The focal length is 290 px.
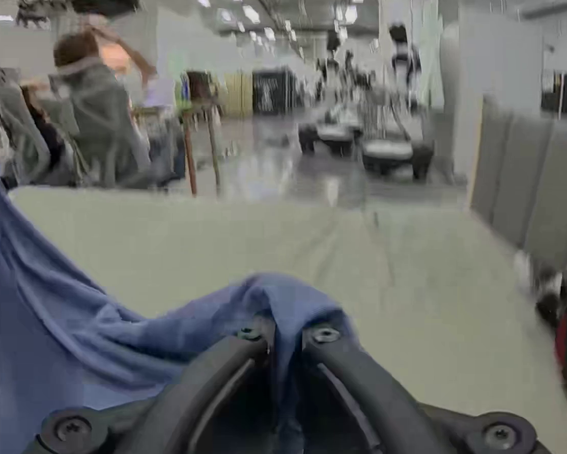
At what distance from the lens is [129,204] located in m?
0.68

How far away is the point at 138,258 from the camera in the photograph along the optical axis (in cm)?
53.6

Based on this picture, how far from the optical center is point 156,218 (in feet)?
2.21

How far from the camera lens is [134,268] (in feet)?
1.68

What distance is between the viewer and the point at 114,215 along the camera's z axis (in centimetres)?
61.6

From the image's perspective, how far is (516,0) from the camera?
2.52m

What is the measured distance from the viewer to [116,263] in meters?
0.50
